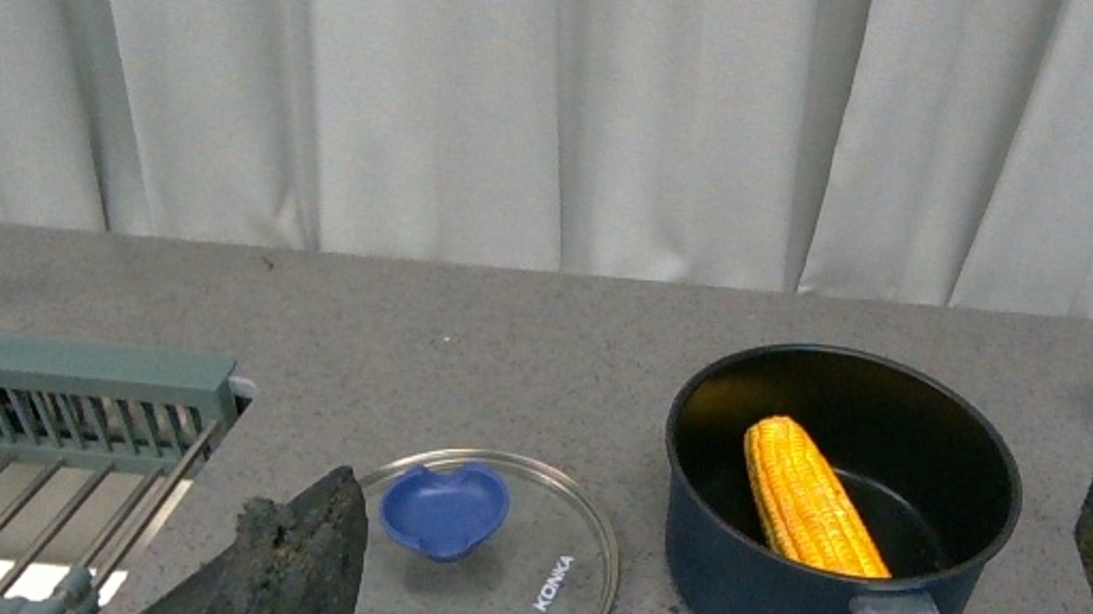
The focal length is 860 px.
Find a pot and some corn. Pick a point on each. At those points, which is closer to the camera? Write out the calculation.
Pot: pixel (925, 467), depth: about 48.2 cm
Corn: pixel (811, 520), depth: about 40.1 cm
Comparison: 40.1 < 48.2
Closer: corn
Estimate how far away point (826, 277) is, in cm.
70.5
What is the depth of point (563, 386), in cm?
59.2
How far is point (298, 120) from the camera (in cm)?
68.1
